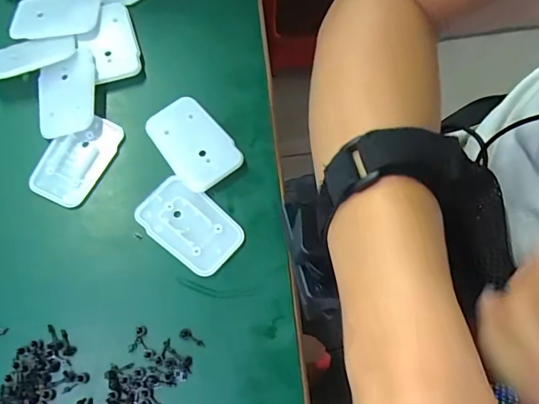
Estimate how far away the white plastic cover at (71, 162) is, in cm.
29.5
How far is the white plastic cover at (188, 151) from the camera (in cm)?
29.3
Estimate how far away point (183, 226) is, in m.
0.275
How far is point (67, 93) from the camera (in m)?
0.299
